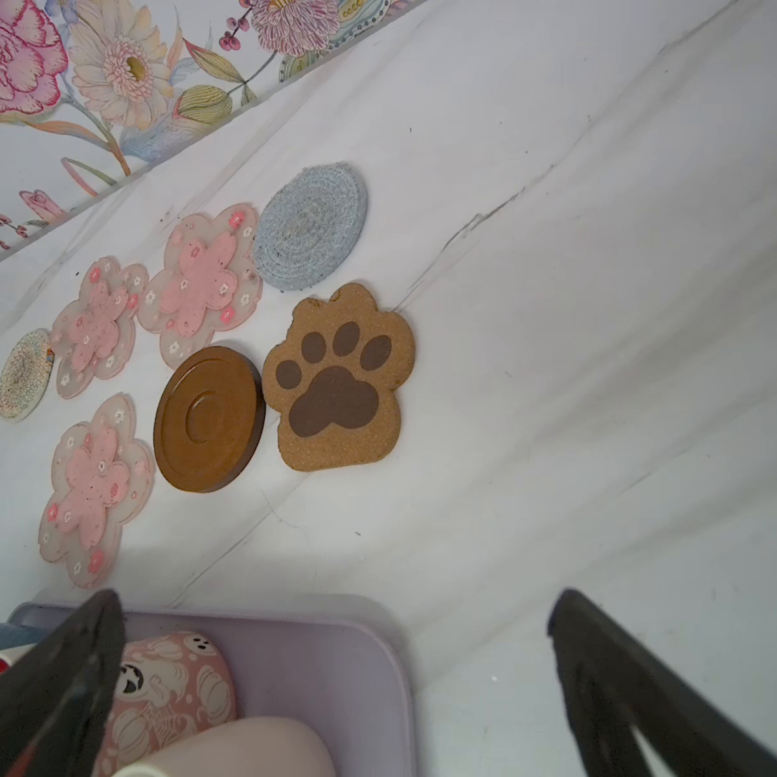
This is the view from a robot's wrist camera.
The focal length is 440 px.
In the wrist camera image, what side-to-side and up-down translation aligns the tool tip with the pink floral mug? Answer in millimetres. 84 mm to the left, 164 mm down
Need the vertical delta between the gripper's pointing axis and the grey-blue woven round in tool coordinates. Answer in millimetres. 29 mm up
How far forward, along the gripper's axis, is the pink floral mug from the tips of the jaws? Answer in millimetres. 77 mm
